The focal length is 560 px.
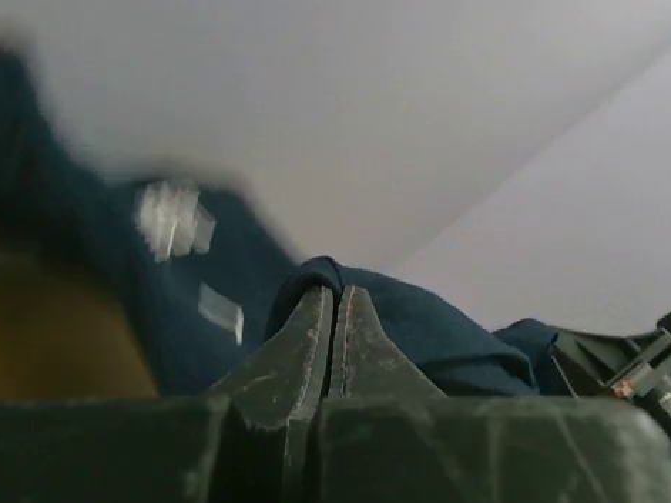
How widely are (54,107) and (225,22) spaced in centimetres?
16.9

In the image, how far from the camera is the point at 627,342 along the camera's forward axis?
1.773 feet

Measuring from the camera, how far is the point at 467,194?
0.962m

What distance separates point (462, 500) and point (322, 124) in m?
0.653

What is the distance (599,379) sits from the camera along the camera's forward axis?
52.2cm

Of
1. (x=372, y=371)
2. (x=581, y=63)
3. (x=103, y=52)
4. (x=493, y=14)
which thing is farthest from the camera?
(x=581, y=63)

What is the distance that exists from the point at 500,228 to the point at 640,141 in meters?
0.264

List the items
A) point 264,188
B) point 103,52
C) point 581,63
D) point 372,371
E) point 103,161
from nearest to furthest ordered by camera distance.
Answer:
point 372,371
point 103,52
point 103,161
point 264,188
point 581,63

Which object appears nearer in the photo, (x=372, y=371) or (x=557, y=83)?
(x=372, y=371)

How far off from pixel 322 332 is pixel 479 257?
0.926 meters

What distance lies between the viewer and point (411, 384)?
82mm

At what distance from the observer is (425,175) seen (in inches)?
33.64

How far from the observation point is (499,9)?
62.8cm

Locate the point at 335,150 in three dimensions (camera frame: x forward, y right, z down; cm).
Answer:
(71.3, 0.1, -13.0)

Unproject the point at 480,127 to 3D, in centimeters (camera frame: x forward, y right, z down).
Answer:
(81.0, 21.5, -18.3)

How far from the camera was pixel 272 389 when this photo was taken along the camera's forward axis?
3.18 inches

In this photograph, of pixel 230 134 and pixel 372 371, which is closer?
pixel 372 371

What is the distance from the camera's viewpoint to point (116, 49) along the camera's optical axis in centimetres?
47.6

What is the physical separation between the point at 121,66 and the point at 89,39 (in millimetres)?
37

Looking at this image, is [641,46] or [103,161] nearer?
[103,161]

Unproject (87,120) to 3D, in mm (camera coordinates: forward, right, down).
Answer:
(523, -230, -122)

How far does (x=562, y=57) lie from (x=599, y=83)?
0.458 ft

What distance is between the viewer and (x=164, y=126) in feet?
1.857
